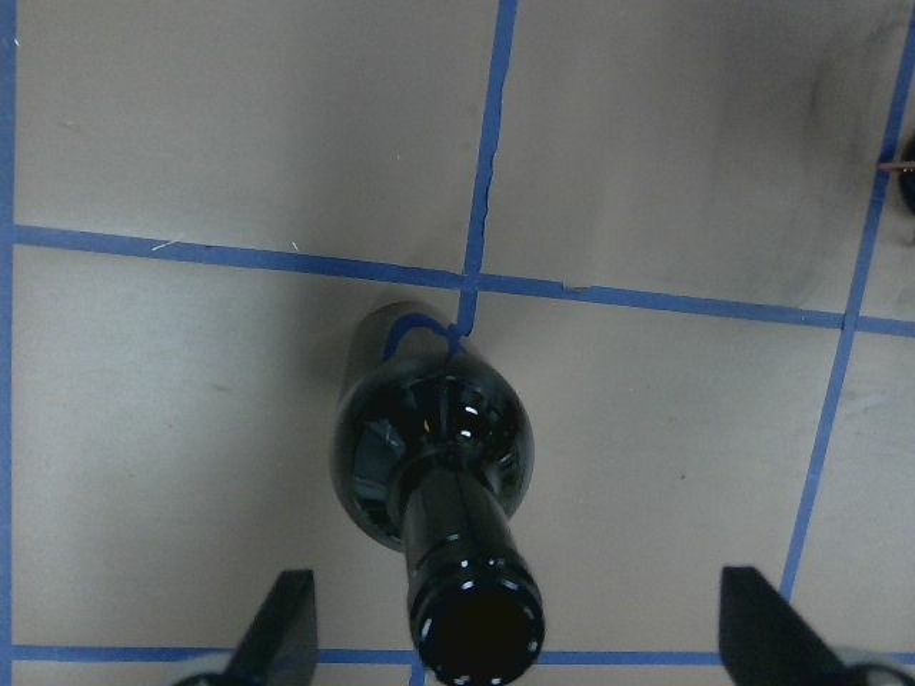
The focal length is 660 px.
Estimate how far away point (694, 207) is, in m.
0.386
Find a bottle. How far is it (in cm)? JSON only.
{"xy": [433, 446], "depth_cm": 19.9}
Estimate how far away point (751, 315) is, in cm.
40.5
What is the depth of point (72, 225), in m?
0.338
